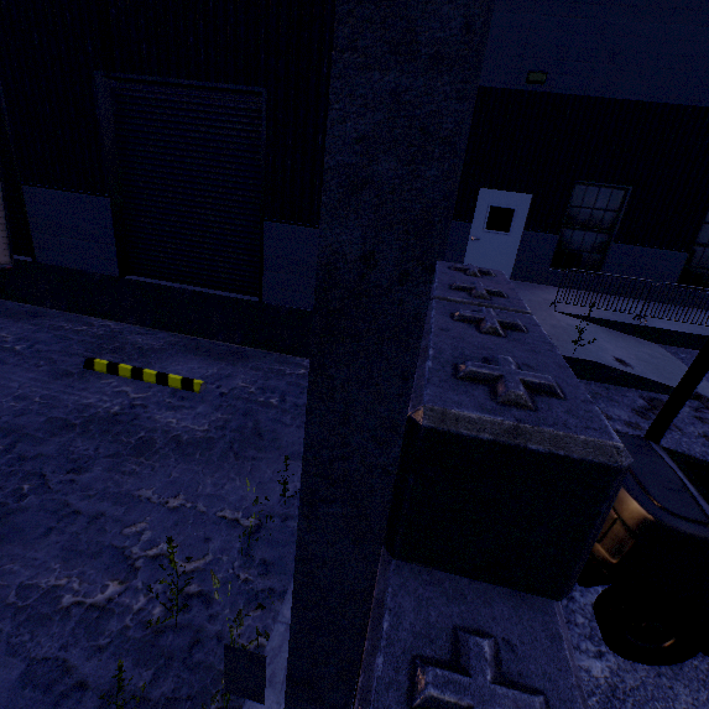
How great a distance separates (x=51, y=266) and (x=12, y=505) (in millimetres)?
6021

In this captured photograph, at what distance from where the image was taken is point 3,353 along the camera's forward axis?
23.5 ft

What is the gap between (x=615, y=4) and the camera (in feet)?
30.1

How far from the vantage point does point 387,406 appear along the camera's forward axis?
959mm

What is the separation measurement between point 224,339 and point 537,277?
9344mm

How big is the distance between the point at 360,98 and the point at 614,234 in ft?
43.1

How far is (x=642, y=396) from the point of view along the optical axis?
6.51 metres

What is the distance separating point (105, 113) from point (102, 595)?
24.3 ft

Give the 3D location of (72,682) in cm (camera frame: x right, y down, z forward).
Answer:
(-191, 222, 279)

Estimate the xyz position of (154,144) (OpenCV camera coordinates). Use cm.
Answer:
(-357, -377, 702)

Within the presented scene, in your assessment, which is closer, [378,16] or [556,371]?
[378,16]

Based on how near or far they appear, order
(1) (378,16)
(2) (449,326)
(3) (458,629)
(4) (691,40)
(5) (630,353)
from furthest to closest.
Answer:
1. (4) (691,40)
2. (5) (630,353)
3. (2) (449,326)
4. (3) (458,629)
5. (1) (378,16)

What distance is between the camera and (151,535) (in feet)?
13.0

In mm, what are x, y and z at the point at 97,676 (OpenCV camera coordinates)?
(-1776, 2216, 2840)

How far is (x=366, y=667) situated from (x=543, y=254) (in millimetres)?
12181

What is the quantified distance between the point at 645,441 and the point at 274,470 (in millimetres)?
3924

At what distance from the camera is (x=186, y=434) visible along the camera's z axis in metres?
5.55

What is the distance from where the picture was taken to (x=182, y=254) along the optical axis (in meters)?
7.74

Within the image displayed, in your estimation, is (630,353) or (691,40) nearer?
(630,353)

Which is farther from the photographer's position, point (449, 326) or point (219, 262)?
point (219, 262)

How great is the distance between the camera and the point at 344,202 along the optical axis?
79 centimetres

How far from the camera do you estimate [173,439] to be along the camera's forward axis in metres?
5.42

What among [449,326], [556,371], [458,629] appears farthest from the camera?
[449,326]
